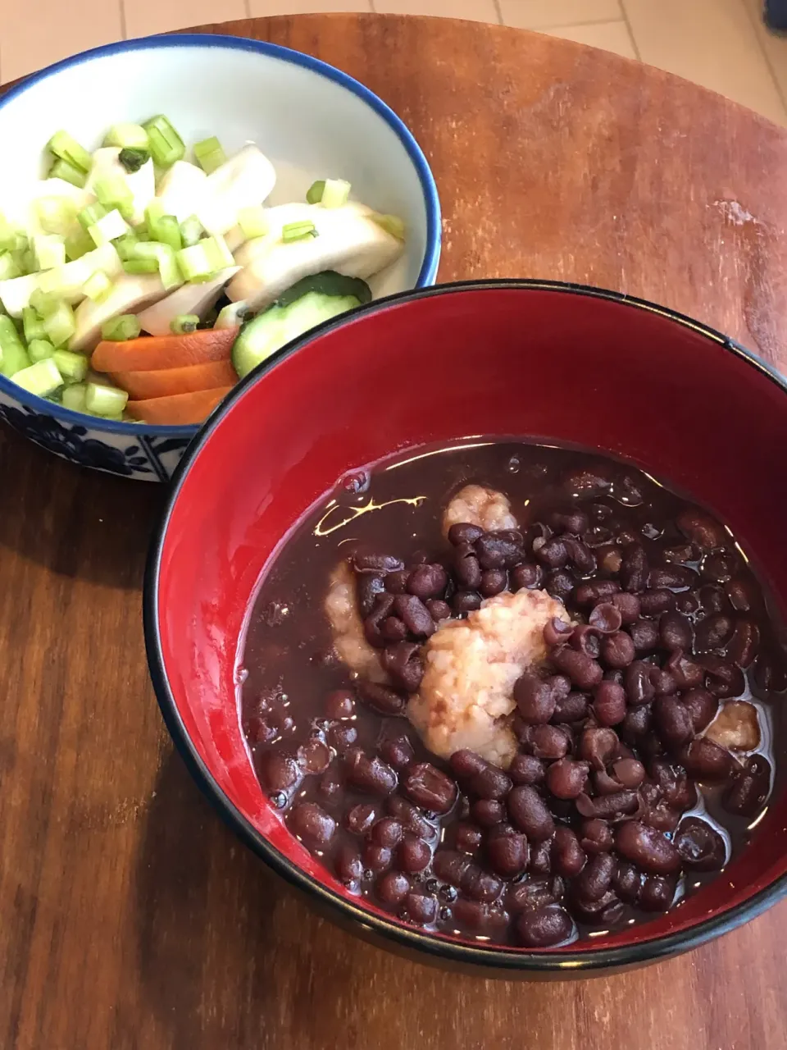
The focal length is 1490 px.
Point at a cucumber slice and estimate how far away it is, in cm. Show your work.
Position in the image: (296, 316)
Opposite edges: (232, 356), (358, 277)
Size in pixels = sqrt((358 - 232)^2 + (356 - 277)^2) = 149 px
Physical size: about 3.1 cm
Distance from the camera = focal length * physical size / size in pixels = 1490 * 3.1 / 149 = 31.0 cm
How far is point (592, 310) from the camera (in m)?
0.267
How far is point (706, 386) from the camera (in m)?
0.269
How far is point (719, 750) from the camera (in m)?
0.259
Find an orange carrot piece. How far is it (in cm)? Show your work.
Position in the image: (164, 351)
Opposite edges: (90, 360), (234, 340)
Size in pixels = sqrt((234 - 90)^2 + (360 - 340)^2) = 145 px
Physical size: about 3.0 cm
Distance from the camera = focal length * physical size / size in pixels = 1490 * 3.0 / 145 = 30.8 cm
